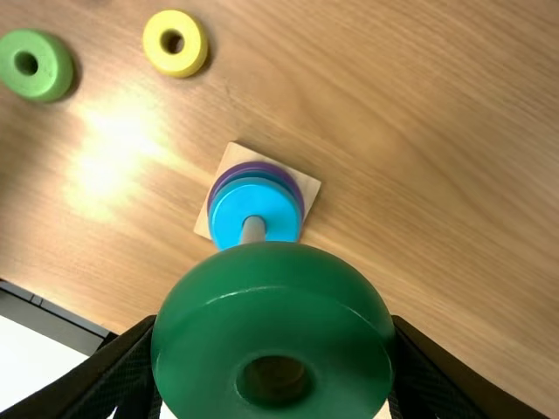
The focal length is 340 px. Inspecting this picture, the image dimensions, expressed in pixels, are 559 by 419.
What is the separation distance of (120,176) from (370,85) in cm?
23.0

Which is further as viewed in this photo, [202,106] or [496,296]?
[496,296]

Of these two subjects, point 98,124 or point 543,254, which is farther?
point 543,254

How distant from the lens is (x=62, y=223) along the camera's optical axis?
306 mm

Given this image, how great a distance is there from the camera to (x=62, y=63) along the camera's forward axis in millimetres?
261

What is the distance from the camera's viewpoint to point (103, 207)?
0.303m

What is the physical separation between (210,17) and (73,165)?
0.561 feet

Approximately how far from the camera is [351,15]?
0.270 meters

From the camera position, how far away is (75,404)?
5.6 cm

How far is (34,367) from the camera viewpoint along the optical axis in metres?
0.346

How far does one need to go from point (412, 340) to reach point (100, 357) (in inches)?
2.65

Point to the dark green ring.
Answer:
(272, 305)

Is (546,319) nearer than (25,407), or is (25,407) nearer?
(25,407)

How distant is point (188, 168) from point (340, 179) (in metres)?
0.134

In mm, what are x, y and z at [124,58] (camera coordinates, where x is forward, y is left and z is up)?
(274, 122, 125)

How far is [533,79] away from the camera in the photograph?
0.937ft

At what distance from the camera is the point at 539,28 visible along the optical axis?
0.276 m

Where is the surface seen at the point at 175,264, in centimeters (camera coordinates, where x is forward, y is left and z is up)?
(31.8, 9.3, -5.1)
